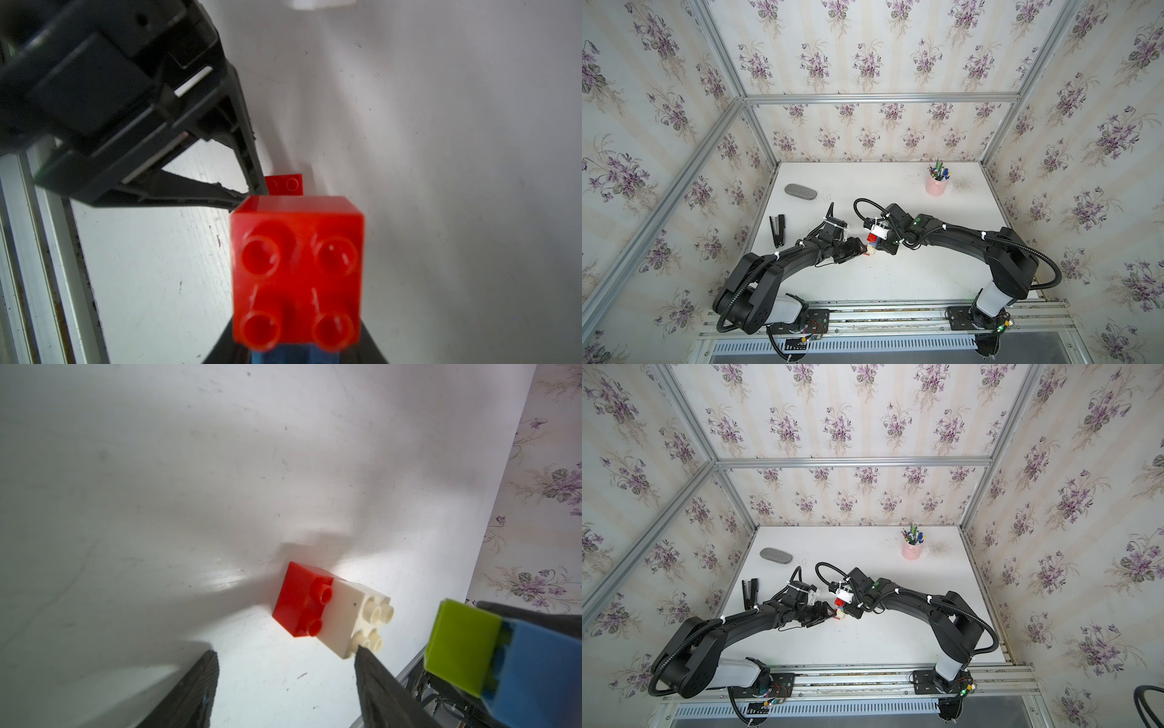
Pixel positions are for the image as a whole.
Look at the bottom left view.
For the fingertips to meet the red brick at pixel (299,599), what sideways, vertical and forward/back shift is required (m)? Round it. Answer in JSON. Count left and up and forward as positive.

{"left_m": -0.01, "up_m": 0.02, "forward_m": 0.02}

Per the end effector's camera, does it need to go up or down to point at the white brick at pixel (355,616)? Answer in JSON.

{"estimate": "up"}

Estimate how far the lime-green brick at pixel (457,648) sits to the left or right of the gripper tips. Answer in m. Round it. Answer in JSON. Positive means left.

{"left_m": -0.07}

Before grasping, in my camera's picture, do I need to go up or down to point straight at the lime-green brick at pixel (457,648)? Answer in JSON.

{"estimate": "up"}

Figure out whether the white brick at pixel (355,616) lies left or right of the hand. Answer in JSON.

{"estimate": "right"}

